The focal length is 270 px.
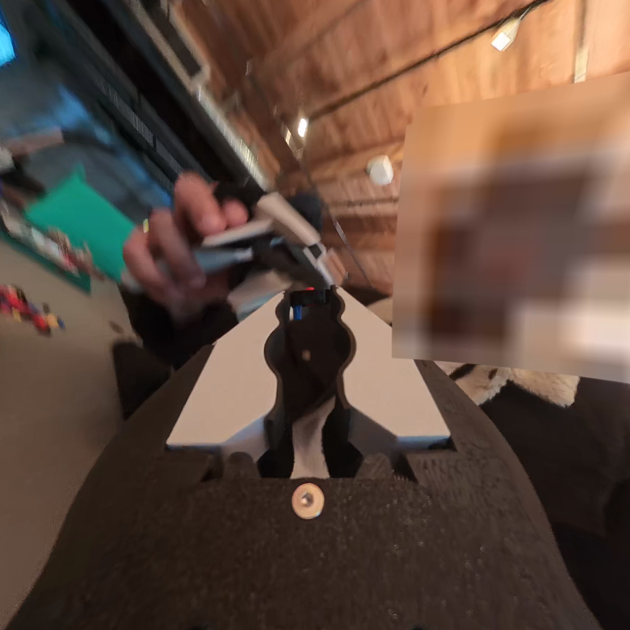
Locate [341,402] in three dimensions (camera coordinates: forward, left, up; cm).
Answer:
(7.4, -0.7, -2.4)

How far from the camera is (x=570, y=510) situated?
0.253m

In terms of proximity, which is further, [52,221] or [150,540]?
[52,221]

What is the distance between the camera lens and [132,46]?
3.872 meters

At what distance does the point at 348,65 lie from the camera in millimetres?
2535

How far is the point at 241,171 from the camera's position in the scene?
3.648 metres

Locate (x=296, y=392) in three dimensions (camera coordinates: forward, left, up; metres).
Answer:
(0.383, 0.026, -0.112)

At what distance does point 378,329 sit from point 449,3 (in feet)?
9.479

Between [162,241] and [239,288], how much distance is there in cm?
6.6

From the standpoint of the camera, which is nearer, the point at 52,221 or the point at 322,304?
the point at 322,304

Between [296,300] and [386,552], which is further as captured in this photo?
[296,300]

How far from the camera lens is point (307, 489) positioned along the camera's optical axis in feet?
0.170

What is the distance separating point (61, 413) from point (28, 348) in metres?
0.113

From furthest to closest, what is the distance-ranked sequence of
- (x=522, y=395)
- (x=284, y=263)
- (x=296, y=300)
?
(x=522, y=395)
(x=284, y=263)
(x=296, y=300)

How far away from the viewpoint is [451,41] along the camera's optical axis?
1.968 m

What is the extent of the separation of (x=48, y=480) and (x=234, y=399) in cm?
19.4

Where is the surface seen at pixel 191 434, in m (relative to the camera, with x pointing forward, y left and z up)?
(0.065, 0.030, -0.029)

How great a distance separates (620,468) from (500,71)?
108.13 inches

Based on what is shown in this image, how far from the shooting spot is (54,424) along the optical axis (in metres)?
0.213

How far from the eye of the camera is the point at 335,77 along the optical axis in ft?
8.886

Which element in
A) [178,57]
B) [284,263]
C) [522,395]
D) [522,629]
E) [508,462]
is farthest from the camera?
[178,57]

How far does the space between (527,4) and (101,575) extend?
2.848 meters

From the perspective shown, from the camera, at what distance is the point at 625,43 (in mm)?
1551
